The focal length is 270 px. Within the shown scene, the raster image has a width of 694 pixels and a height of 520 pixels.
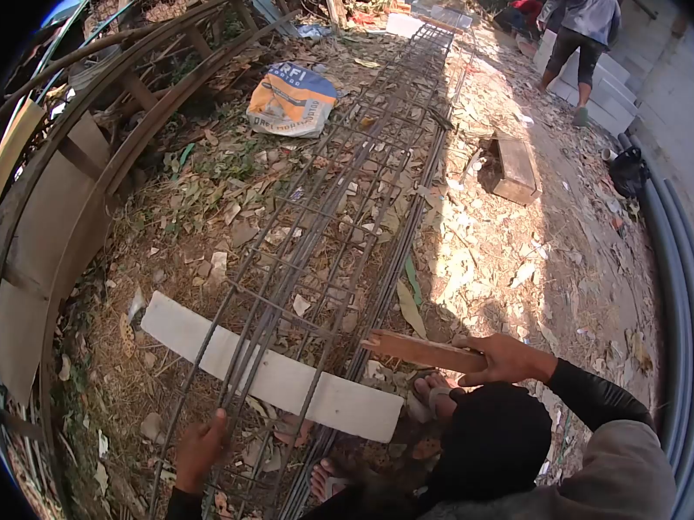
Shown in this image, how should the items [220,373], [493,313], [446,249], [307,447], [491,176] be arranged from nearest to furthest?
[220,373], [307,447], [493,313], [446,249], [491,176]

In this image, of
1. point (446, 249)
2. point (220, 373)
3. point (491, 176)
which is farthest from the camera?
point (491, 176)

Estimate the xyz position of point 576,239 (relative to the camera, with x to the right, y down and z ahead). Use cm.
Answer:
(97.0, -10.5, 81.9)

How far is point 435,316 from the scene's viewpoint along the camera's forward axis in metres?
0.71

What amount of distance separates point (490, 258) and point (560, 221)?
0.46 m

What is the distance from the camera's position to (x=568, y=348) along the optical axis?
0.64m

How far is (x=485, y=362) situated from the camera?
38.5 centimetres

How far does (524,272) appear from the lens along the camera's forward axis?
771mm

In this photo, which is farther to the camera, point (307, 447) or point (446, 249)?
point (446, 249)

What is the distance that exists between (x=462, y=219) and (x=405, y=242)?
246 millimetres

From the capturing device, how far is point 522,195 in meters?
0.84

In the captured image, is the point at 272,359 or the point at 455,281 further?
the point at 455,281

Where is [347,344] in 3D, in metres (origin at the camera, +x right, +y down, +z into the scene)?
(-0.001, 0.219, 0.671)

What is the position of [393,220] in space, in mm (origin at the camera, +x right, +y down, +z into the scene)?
(147, -128, 837)

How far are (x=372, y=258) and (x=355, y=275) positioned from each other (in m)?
0.28

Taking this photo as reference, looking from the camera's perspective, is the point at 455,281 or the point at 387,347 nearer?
the point at 387,347

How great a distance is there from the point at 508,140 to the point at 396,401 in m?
1.08

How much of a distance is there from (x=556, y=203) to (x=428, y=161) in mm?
632

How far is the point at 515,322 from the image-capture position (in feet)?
2.30

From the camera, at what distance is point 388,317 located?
700 millimetres

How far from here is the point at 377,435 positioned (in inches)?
15.85

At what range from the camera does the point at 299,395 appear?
44.3 cm

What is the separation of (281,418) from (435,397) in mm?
386
